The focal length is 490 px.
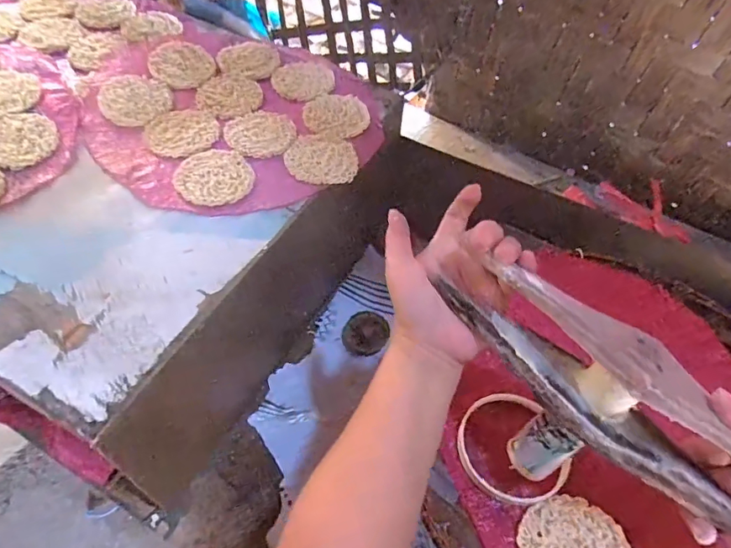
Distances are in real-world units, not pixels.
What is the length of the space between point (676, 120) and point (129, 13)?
2.587ft

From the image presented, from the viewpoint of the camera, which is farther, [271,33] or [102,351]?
[271,33]

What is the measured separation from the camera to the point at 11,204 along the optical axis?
18.72 inches

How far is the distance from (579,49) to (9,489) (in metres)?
1.548

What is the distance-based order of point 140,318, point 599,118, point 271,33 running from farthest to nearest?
1. point 271,33
2. point 599,118
3. point 140,318

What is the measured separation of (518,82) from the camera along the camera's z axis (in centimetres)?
76.2

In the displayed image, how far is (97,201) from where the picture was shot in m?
0.491

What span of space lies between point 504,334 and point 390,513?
137 millimetres

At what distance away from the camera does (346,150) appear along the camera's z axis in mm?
551

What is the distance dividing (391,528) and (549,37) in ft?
2.217

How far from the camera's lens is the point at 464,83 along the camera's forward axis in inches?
31.90

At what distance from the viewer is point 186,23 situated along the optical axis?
70.0cm

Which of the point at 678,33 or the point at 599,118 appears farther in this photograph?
the point at 599,118

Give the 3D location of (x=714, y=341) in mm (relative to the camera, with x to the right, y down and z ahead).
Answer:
(341, 66, 475)

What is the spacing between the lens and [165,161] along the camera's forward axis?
0.531m

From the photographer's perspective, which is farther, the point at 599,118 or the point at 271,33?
the point at 271,33

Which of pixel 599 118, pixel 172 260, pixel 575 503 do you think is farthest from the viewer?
pixel 599 118

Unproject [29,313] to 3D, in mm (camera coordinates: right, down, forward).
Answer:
(-279, 33, 404)

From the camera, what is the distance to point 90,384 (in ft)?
1.228

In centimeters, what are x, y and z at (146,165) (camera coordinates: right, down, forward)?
(-23.7, -11.7, 52.6)

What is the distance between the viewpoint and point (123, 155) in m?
0.535

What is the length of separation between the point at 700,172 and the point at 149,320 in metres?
0.755
